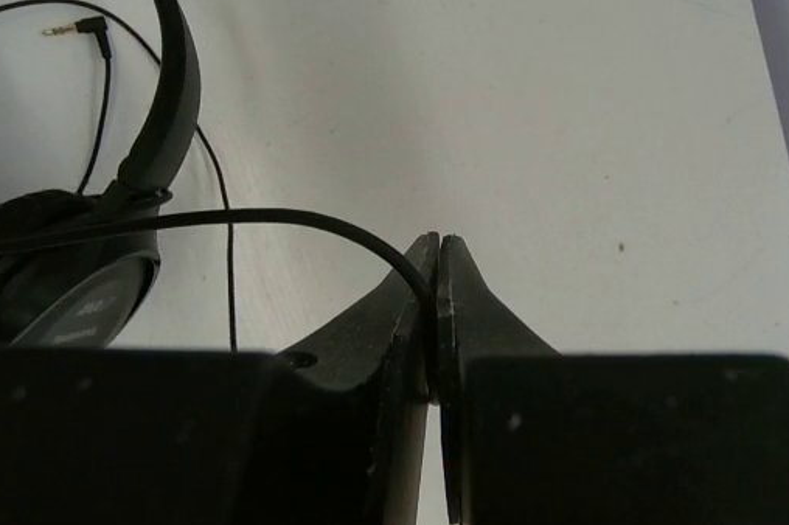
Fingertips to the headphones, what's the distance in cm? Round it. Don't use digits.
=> Eleven centimetres
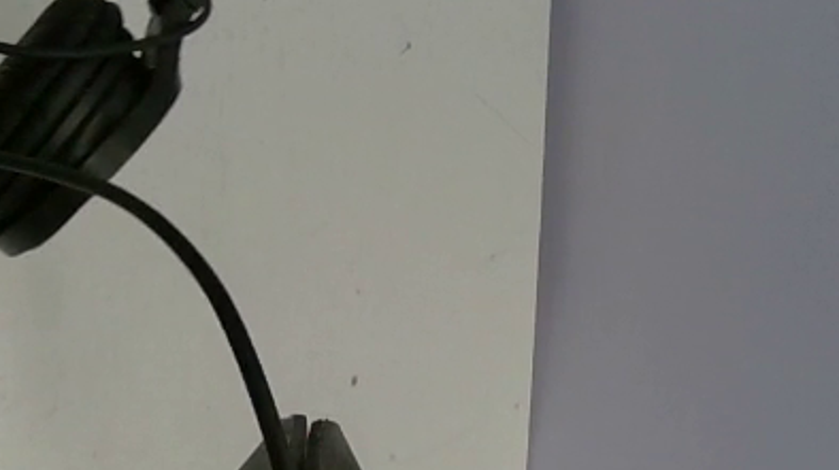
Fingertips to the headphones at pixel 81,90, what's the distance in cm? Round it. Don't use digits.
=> Eleven centimetres
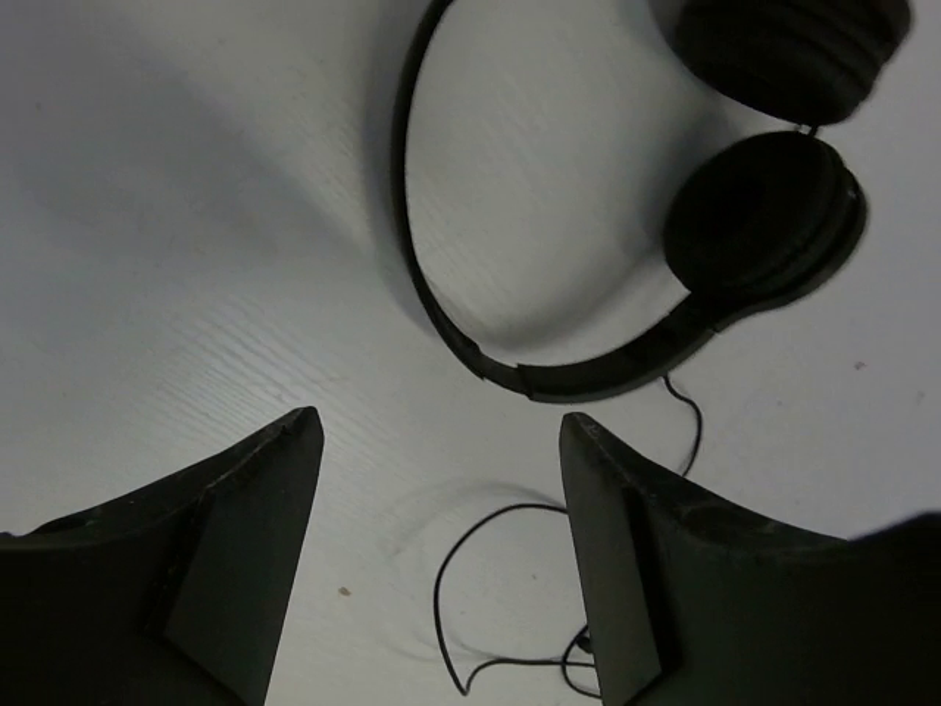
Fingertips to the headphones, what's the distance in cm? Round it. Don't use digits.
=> Fifteen centimetres
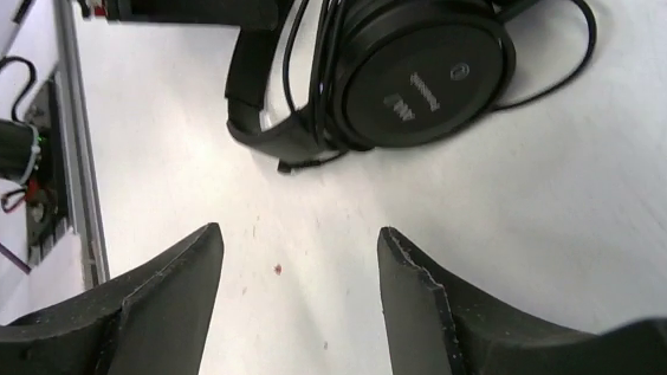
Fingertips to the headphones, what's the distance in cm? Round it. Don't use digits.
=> Seven centimetres
